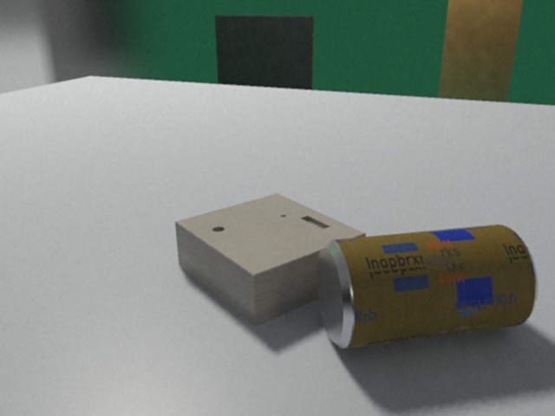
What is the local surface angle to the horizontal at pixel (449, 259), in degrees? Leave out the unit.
36
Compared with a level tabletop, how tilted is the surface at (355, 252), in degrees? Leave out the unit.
15
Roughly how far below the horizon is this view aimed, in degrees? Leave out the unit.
22
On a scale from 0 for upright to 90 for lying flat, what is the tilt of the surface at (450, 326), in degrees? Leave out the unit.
21
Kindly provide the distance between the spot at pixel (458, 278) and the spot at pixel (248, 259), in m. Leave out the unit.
0.133
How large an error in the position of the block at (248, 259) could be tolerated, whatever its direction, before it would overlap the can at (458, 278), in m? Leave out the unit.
0.012
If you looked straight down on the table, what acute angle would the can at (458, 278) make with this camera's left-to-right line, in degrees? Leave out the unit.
11
